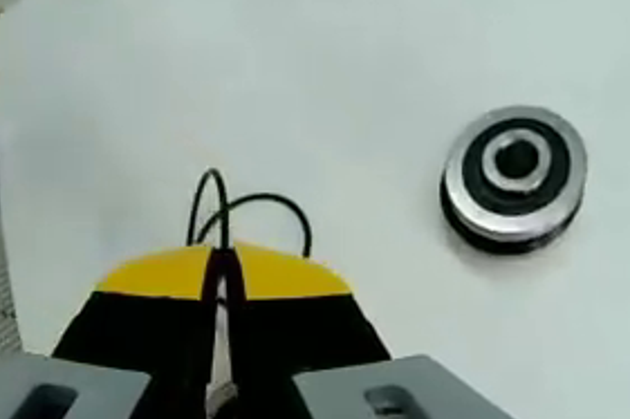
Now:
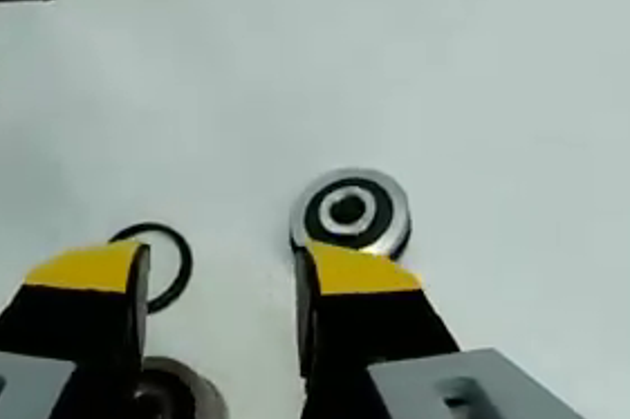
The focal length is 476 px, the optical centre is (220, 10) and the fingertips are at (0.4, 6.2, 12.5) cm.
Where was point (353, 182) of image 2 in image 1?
[520, 124]
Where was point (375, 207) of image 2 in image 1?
[550, 156]
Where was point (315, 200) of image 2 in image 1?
[474, 147]
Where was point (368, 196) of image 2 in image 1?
[541, 141]
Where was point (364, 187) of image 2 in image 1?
[535, 130]
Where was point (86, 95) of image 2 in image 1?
[162, 57]
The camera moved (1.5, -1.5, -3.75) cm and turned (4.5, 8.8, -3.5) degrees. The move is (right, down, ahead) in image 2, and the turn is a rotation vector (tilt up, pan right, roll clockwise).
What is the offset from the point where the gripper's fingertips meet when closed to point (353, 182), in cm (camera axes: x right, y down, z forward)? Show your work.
Same point in image 1: (520, 124)
Lens distortion: too large to triangulate
Depth by eye: about 15.8 cm
Right of the camera: about 4.7 cm
Down from the camera: about 6.1 cm
From the fingertips = (right, down, depth) - fingertips = (4.7, 6.1, 15.8) - (0.4, 6.2, 12.5) = (4.3, -0.1, 3.3) cm
Between the fingers? no
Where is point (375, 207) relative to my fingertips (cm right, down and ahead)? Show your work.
Same point in image 1: (550, 156)
Lens distortion: too large to triangulate
Depth by eye: about 14.4 cm
Right of the camera: about 5.2 cm
Down from the camera: about 6.6 cm
From the fingertips = (right, down, depth) - fingertips = (5.2, 6.6, 14.4) - (0.4, 6.2, 12.5) = (4.8, 0.4, 1.9) cm
Between the fingers? no
